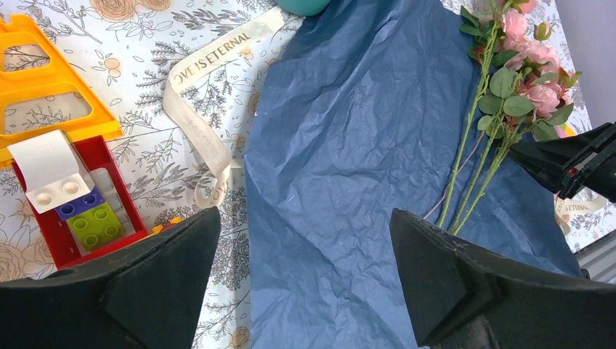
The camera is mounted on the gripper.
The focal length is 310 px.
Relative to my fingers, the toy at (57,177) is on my left.
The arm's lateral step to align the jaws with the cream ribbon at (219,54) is 4 inches left.
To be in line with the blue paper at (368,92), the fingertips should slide 3 inches right.
